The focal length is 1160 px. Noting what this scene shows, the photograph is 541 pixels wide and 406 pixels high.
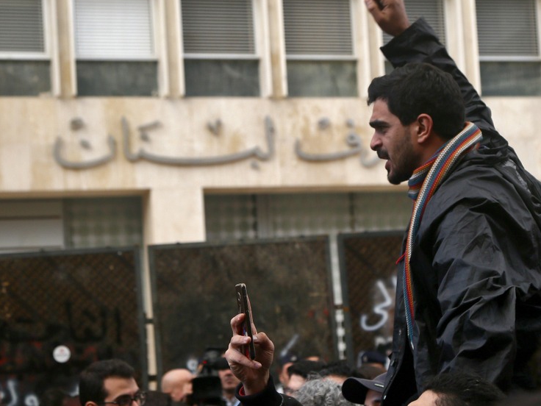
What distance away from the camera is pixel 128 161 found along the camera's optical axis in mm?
18084

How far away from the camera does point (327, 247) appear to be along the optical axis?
11670 millimetres

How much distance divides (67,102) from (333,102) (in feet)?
14.1

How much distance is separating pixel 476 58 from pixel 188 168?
5347 millimetres

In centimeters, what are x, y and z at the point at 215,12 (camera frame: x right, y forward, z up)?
(-91, 1926, 316)

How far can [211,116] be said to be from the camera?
1847cm

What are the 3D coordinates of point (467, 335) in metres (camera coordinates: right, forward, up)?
(0.57, 3.37, -0.38)

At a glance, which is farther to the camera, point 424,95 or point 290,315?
point 290,315

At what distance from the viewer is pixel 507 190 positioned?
3.85m

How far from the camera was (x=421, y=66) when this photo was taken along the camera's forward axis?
4.00 meters

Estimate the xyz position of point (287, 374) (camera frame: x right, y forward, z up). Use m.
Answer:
(0.12, 8.68, -1.28)

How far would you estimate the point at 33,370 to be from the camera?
10.9m

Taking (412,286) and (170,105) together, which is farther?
(170,105)

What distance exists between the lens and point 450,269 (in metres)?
3.56

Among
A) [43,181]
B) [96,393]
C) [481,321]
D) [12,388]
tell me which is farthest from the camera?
[43,181]

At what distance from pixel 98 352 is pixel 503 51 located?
11.8 meters

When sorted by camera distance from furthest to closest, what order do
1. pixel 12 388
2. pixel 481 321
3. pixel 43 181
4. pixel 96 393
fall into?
1. pixel 43 181
2. pixel 12 388
3. pixel 96 393
4. pixel 481 321

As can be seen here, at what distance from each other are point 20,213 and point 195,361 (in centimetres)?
839

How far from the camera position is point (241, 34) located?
19.3 m

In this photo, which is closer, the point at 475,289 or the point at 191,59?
the point at 475,289

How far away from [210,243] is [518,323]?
786 cm

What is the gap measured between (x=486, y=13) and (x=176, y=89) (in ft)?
19.5

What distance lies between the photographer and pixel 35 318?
36.2 ft
